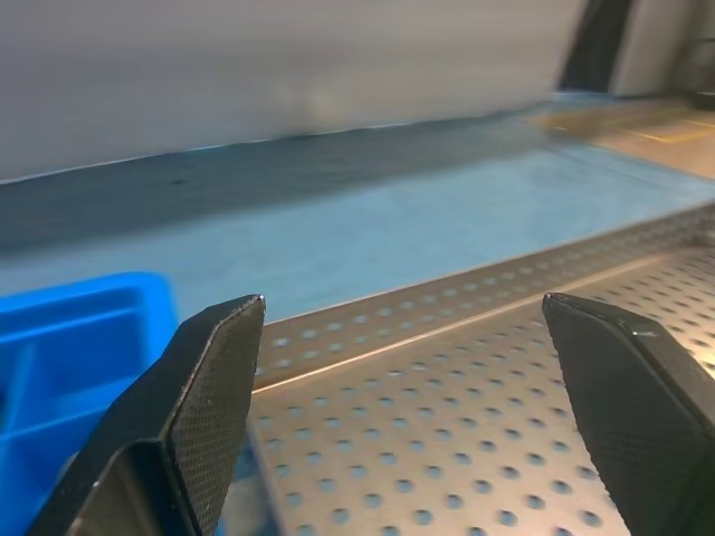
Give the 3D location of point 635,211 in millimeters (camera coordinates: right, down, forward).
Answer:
(272, -62, 431)

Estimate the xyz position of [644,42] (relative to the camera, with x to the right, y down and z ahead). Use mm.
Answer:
(549, -450, 838)

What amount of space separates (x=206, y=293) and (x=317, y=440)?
142 mm

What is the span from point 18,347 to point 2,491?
0.072 metres

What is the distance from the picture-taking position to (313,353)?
23.7cm

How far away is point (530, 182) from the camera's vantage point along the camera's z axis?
0.492 metres

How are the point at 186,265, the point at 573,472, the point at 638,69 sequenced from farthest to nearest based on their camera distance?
the point at 638,69
the point at 186,265
the point at 573,472

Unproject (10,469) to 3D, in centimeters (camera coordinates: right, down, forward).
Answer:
(-12.1, 6.7, 15.0)

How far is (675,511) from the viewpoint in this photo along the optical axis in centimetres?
6.3

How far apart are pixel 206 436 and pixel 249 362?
0.93 inches

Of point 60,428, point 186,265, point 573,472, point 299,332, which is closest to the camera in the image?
point 60,428

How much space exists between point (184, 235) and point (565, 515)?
326 mm

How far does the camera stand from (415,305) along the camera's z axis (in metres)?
0.262

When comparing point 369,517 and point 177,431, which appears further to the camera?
point 369,517

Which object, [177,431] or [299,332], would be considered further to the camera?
[299,332]

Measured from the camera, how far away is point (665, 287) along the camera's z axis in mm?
315

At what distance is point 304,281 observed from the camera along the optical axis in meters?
0.308

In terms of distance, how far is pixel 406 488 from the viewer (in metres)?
0.184

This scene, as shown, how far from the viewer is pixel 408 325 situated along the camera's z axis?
260mm

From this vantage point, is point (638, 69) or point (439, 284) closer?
point (439, 284)

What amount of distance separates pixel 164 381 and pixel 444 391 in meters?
0.183

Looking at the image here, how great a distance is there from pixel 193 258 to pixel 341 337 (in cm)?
15.6

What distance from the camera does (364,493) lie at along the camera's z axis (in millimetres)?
180
